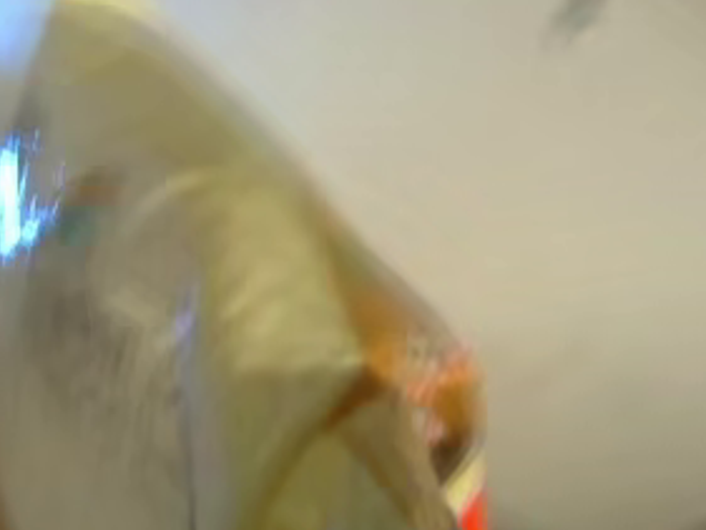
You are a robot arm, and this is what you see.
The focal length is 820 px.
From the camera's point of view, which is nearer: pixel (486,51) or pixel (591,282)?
pixel (486,51)
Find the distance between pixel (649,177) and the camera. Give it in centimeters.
about 38.2 centimeters
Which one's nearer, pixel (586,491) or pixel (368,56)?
pixel (368,56)
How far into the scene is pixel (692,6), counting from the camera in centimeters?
about 33.0 centimeters
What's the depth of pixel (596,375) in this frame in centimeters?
about 47.3 centimeters
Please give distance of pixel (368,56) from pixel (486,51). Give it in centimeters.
about 5.2 centimeters
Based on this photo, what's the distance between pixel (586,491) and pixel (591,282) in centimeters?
about 18.6 centimeters
